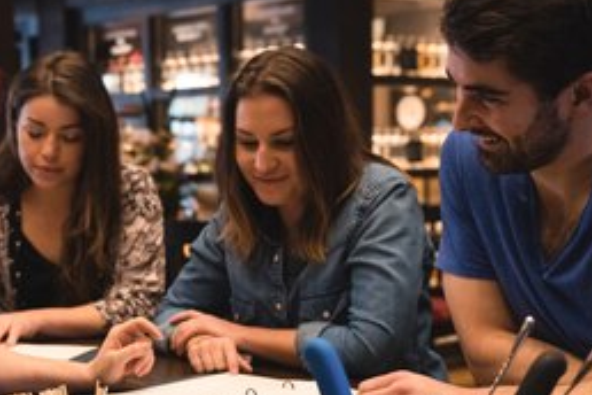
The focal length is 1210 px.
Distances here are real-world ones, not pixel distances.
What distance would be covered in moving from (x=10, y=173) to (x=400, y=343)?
3.53ft

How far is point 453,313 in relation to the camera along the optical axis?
1979mm

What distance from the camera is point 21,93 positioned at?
2.68m

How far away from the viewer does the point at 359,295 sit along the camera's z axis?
2162 millimetres

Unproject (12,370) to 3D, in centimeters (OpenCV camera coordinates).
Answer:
(-42, 26, 176)

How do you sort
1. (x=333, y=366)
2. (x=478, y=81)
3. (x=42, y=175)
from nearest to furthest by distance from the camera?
(x=333, y=366) < (x=478, y=81) < (x=42, y=175)

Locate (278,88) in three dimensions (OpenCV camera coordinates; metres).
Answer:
(-0.03, -0.20, 2.23)

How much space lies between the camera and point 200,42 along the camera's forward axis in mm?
9907

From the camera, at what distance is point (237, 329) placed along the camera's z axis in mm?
2119

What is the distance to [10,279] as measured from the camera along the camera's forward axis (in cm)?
269

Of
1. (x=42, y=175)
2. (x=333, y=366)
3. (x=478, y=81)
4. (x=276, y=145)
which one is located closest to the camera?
(x=333, y=366)

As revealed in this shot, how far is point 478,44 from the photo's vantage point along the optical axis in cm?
166

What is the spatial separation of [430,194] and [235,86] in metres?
7.38

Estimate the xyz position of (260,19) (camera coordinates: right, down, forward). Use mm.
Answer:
(-283, -1356, 9457)

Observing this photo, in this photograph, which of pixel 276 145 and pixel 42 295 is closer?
pixel 276 145

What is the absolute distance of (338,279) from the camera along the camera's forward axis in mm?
2253

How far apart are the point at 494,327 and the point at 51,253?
1.17 metres

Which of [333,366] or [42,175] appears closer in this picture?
[333,366]

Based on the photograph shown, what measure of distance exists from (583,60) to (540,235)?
0.94 ft

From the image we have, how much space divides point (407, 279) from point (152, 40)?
27.0 ft

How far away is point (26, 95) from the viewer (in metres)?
2.66

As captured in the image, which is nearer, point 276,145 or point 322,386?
point 322,386

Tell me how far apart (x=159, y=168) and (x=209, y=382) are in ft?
14.0
